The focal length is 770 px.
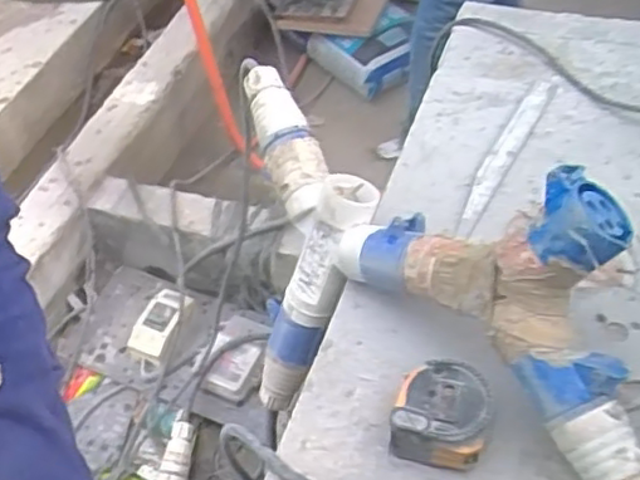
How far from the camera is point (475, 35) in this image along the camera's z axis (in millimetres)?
861

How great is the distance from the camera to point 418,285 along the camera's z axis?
0.58 metres

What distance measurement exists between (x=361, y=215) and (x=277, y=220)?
73.2 centimetres

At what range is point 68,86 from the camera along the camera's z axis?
2.00m

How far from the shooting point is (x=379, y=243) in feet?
2.01

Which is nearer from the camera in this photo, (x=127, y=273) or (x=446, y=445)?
(x=446, y=445)

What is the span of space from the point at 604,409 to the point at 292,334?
0.30 meters

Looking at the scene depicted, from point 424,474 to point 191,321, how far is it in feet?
3.07

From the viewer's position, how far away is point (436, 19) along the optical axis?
132.1 cm

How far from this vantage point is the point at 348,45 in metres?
1.75

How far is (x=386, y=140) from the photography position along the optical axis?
1.66 meters

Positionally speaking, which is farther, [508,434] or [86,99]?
[86,99]

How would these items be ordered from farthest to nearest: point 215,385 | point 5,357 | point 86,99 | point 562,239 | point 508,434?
point 86,99, point 215,385, point 508,434, point 562,239, point 5,357

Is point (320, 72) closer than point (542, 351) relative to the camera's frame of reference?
No

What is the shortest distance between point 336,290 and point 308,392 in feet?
0.36

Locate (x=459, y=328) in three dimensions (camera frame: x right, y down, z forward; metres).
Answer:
(0.111, 0.070, 0.614)

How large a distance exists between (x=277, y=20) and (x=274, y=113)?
1.20 metres

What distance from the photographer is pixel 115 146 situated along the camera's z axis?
5.132 feet

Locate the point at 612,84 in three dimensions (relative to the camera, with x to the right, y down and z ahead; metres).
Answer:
(0.300, -0.159, 0.798)

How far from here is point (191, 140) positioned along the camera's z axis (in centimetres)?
177.7

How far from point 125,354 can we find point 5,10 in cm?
115.2

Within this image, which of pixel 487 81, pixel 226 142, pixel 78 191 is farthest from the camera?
pixel 226 142

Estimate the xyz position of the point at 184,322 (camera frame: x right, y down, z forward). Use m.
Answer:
(-0.248, 0.150, 1.386)
